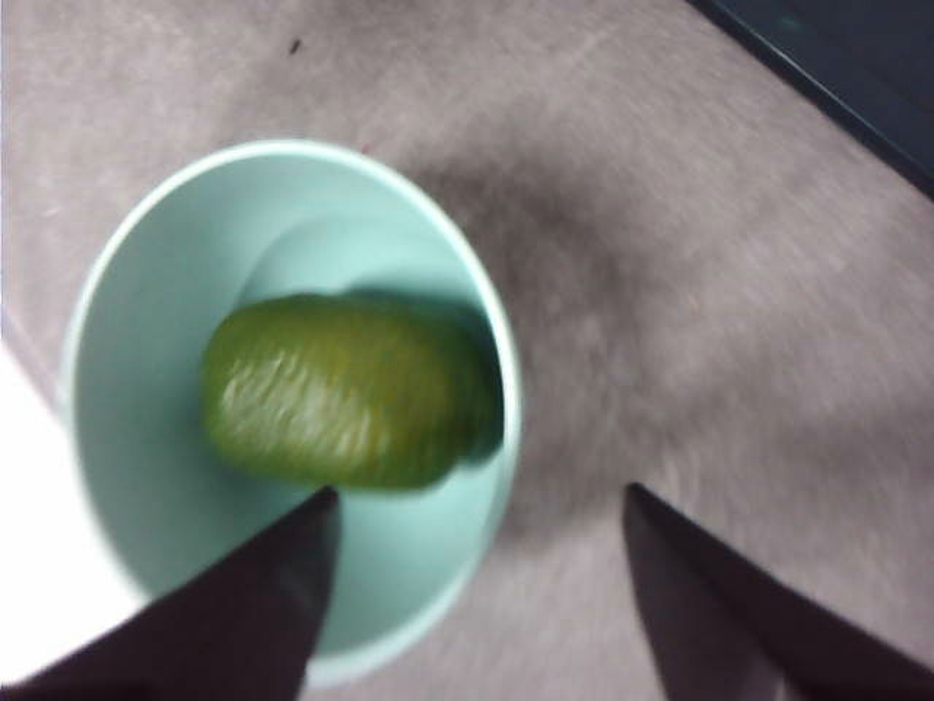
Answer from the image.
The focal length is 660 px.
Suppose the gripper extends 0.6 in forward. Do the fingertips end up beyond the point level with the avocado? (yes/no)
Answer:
no
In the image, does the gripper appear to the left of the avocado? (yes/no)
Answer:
no
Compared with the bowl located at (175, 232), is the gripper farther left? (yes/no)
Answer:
no
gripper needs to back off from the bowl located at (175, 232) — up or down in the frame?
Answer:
down
